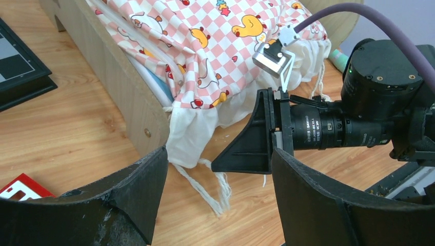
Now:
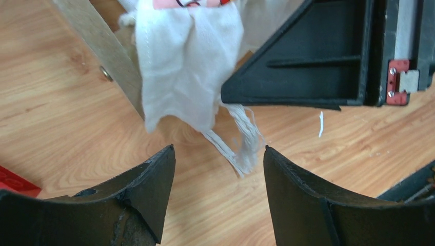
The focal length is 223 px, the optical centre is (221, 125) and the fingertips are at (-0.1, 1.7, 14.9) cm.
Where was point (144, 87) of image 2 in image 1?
[167, 142]
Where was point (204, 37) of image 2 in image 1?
[200, 122]
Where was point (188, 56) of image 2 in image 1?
[191, 129]
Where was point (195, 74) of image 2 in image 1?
[190, 139]
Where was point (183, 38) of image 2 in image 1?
[190, 121]
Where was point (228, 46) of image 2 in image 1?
[211, 126]
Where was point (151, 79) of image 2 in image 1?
[171, 139]
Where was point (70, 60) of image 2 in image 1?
[103, 122]
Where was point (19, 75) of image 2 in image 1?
[69, 129]
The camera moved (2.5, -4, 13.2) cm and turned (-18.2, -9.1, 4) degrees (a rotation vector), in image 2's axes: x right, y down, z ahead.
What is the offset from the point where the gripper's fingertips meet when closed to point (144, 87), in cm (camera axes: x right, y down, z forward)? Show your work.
Match in image 1: (167, 142)
Lens distortion: small
With the camera's turn undone = (167, 142) rotated by (18.2, 9.1, -4) degrees = (202, 73)
Disparity in x = 202 − 144 = 58 px
Pixels from centre = 202 − 221 = -19 px
Depth = (focal length × move right − pixels from centre × move ahead) / disparity = (223 × 2.5 − (-19) × 13.2) / 58 = (557.5 − (-250.8)) / 58 = 808.3 / 58 = 13.9 cm
Right of the camera = (x − centre x) × depth / focal length = (144 − 221) × 13.9 / 223 = -4.8 cm
Down from the camera = (y − centre y) × depth / focal length = (87 − 125) × 13.9 / 223 = -2.4 cm
From the fingertips = (right, down, depth) − fingertips = (-4.8, -2.4, 13.9) − (-0.1, 1.7, 14.9) = (-4.7, -4.1, -1.0) cm
Would the fingertips close on that exact spot? no
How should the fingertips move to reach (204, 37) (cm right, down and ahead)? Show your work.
Match in image 1: (200, 122)
Lens distortion: small
With the camera's turn undone = (200, 122) rotated by (18.2, 9.1, -4) degrees = (233, 49)
Disparity in x = 233 − 204 = 29 px
Pixels from centre = 233 − 221 = 12 px
Depth = (focal length × move right − pixels from centre × move ahead) / disparity = (223 × 2.5 − 12 × 13.2) / 29 = (557.5 − 158.4) / 29 = 399.1 / 29 = 13.8 cm
Right of the camera = (x − centre x) × depth / focal length = (204 − 221) × 13.8 / 223 = -1.1 cm
Down from the camera = (y − centre y) × depth / focal length = (37 − 125) × 13.8 / 223 = -5.4 cm
From the fingertips = (right, down, depth) − fingertips = (-1.1, -5.4, 13.8) − (-0.1, 1.7, 14.9) = (-1.0, -7.1, -1.1) cm
Would the fingertips close on that exact spot? no
